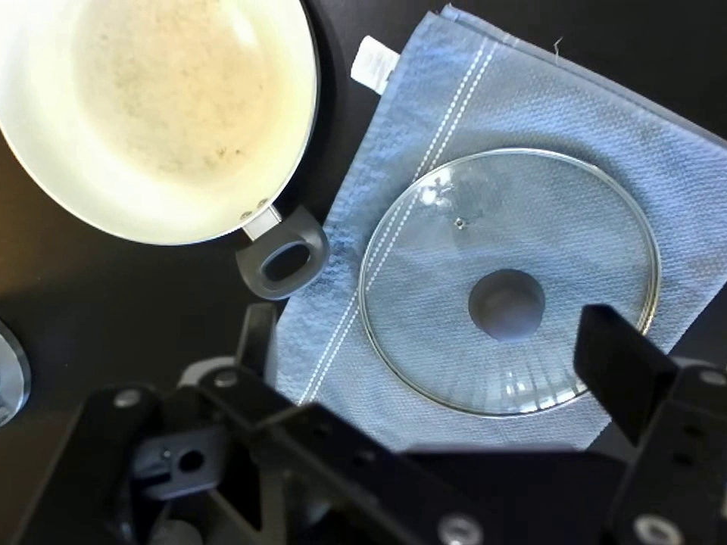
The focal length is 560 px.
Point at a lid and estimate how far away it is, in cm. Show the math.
Position in the image: (512, 241)
Edge pixels: (403, 381), (610, 177)
Size in pixels = sqrt((610 - 403)^2 + (381 - 177)^2) = 291 px
True size ≈ 26.3 cm
Distance = focal length * true size / size in pixels = 560 * 26.3 / 291 = 50.6 cm
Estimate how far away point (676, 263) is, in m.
0.48
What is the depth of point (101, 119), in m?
0.50
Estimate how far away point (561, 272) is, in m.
0.50
